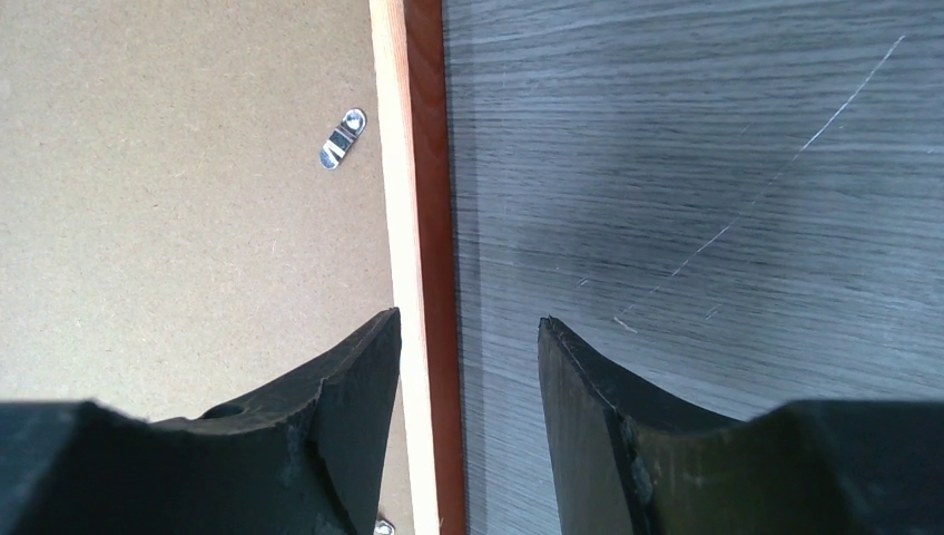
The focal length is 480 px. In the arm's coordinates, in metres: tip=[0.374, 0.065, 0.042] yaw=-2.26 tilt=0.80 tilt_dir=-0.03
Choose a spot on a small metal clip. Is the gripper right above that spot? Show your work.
Small metal clip: pixel (344, 139)
Where the gripper would land: (511, 296)
Offset right in the picture ≈ -0.072 m
Offset up in the picture ≈ 0.054 m
Picture right, in the arm's axes = (cos(yaw), sin(yaw)) = (cos(-2.26), sin(-2.26)) = (-0.636, -0.772)
Picture up, in the arm's axes = (-sin(yaw), cos(yaw)) = (0.772, -0.636)
Move = offset right × picture right + offset up × picture up = -0.072 × (-0.636, -0.772) + 0.054 × (0.772, -0.636) = (0.087, 0.021) m
Goal = tip + move = (0.374, 0.065) + (0.087, 0.021) = (0.461, 0.086) m
Length of the move = √(0.087² + 0.021²) = 0.089 m
Lined up (within 0.02 m)? 0.089 ≥ 0.02, so no
